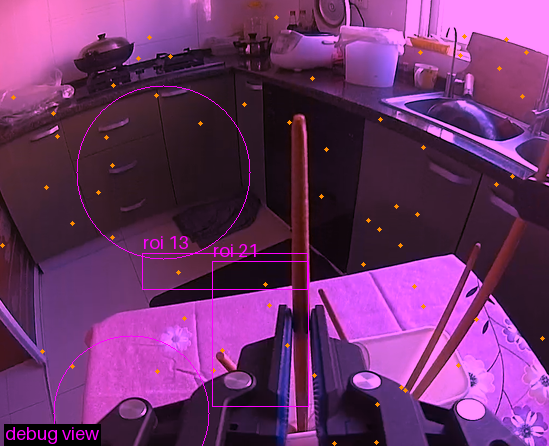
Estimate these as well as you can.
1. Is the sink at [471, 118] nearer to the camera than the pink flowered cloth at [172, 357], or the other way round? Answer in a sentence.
Between the pink flowered cloth at [172, 357] and the sink at [471, 118], the one that comes first in depth is the pink flowered cloth.
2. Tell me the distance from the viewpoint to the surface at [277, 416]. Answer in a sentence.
From the lens, the surface at [277, 416] is about 0.07 m away.
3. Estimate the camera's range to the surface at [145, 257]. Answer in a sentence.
From the viewpoint of this photo, the surface at [145, 257] is 1.60 m away.
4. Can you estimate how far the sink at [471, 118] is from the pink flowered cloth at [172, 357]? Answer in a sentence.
The actual distance between the pink flowered cloth at [172, 357] and the sink at [471, 118] is close to 0.97 m.
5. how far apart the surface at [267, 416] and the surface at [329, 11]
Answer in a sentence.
The direct distance between the surface at [267, 416] and the surface at [329, 11] works out to 1.63 m.
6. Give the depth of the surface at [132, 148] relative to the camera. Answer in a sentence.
The surface at [132, 148] appears at a camera distance of 1.48 m.
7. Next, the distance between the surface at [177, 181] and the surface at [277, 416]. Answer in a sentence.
Between the surface at [177, 181] and the surface at [277, 416], the distance is 1.74 m.
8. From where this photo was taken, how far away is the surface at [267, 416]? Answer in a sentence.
In camera coordinates, the surface at [267, 416] has a depth of 0.07 m.
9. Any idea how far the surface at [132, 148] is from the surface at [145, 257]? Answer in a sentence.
The real-world distance between the surface at [132, 148] and the surface at [145, 257] is approximately 0.54 m.
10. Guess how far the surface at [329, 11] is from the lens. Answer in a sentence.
The distance between the lens and the surface at [329, 11] is 1.31 m.
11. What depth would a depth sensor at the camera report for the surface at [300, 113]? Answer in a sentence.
The image puts the surface at [300, 113] at a depth of 1.22 m.
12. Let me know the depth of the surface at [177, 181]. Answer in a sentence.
The camera's distance to the surface at [177, 181] comes out to 1.71 m.
